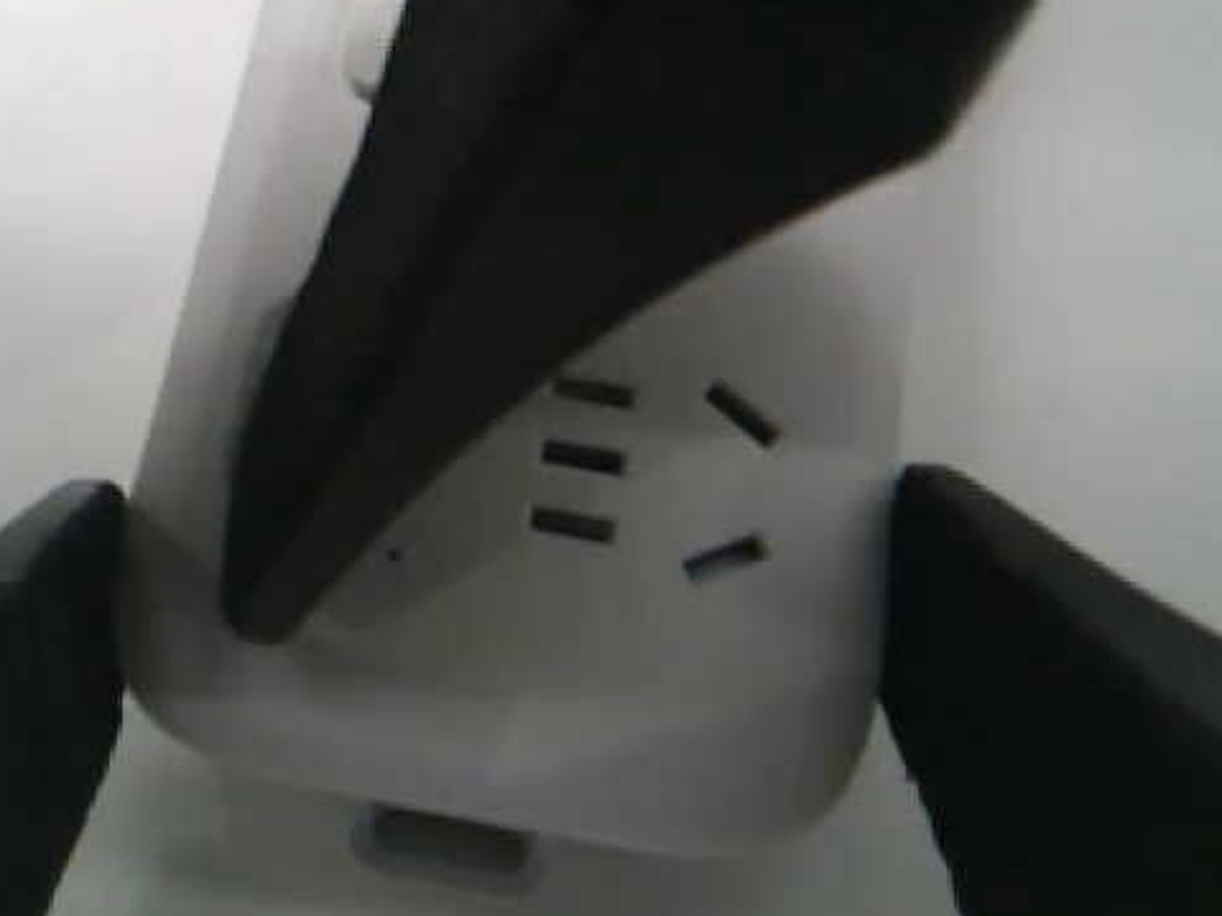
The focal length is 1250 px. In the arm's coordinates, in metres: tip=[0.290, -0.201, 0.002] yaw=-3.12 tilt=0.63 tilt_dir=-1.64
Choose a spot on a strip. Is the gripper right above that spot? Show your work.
Strip: at (524, 672)
Going straight down, the gripper lands at: (510, 614)
Gap right in the image ≈ 0.000 m
Gap up in the image ≈ -0.004 m
Image right, in the arm's axes = (cos(yaw), sin(yaw)) = (cos(-3.12), sin(-3.12)) = (-1.000, -0.022)
Image up, in the arm's axes = (-sin(yaw), cos(yaw)) = (0.022, -1.000)
Move = gap right * image right + gap up * image up = 0.000 * (-1.000, -0.022) + (-0.004) * (0.022, -1.000) = (0.000, 0.004) m
New position = tip + move = (0.290, -0.201) + (0.000, 0.004) = (0.290, -0.197) m
Length of the move = sqrt(0.000^2 + 0.004^2) = 0.004 m
Lined up (within 0.02 m)? 0.004 < 0.02, so yes
